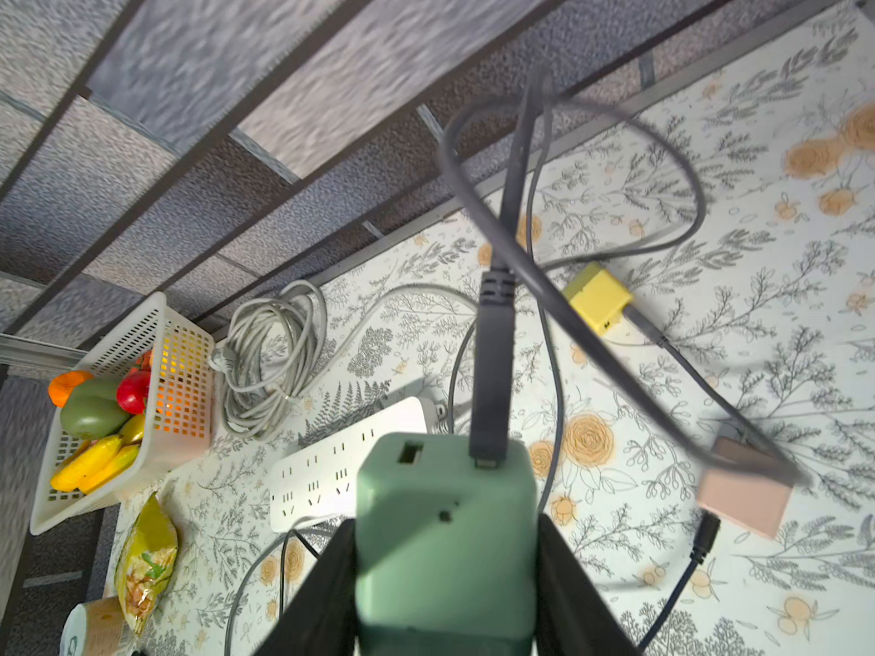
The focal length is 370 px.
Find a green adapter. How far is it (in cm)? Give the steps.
Pixel: (447, 518)
Endpoints: (355, 544), (536, 544)
Span in the image = 536 − 355 = 181 px
Real span ≈ 3.9 cm
Depth = focal length × real span / span in the image = 370 × 3.9 / 181 = 8.0 cm
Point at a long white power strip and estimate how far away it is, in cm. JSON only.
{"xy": [314, 476], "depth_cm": 41.1}
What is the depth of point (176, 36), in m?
0.311
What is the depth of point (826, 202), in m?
0.266
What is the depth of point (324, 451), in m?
0.413
